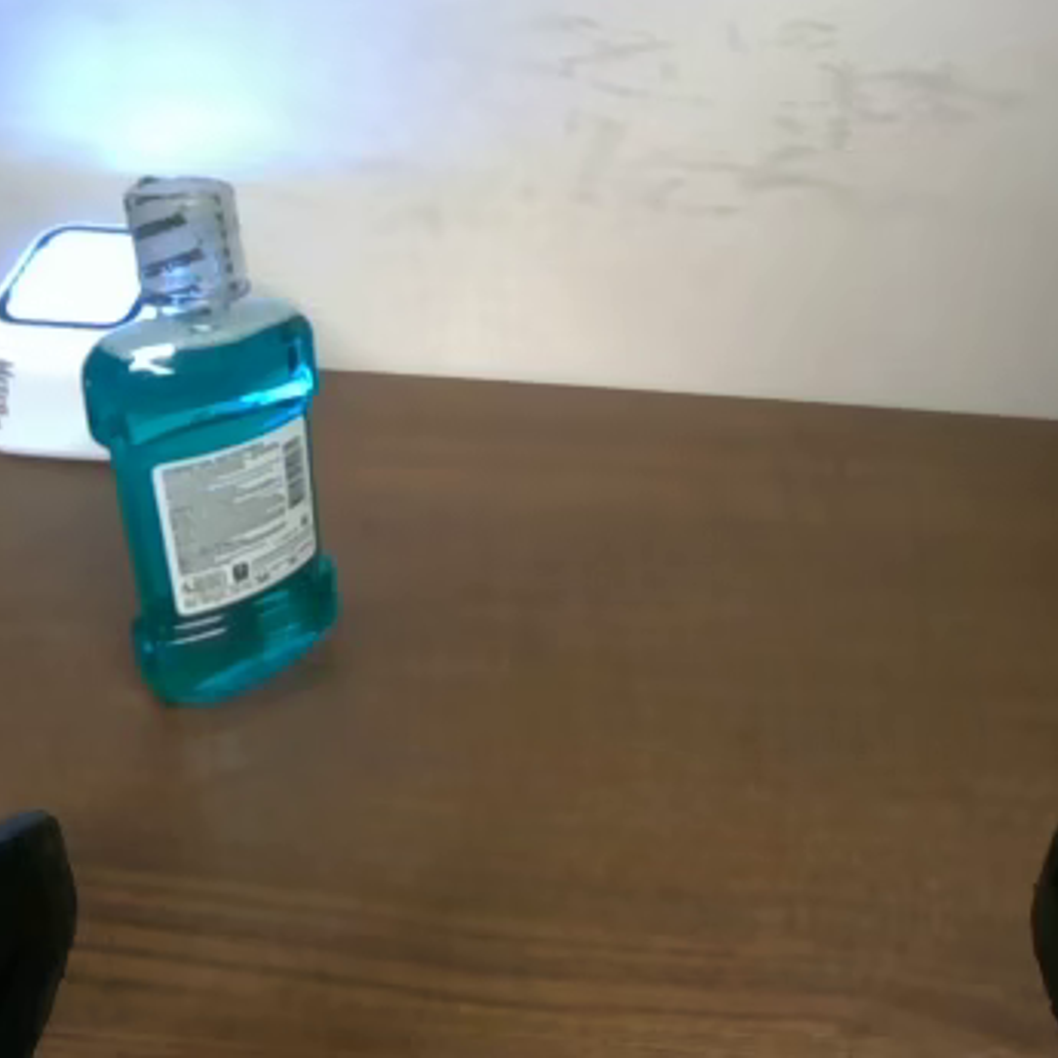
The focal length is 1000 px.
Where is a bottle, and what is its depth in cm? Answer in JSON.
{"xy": [200, 378], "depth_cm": 30.4}
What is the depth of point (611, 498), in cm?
51.1
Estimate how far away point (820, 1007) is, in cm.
26.7
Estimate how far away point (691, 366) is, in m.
0.64
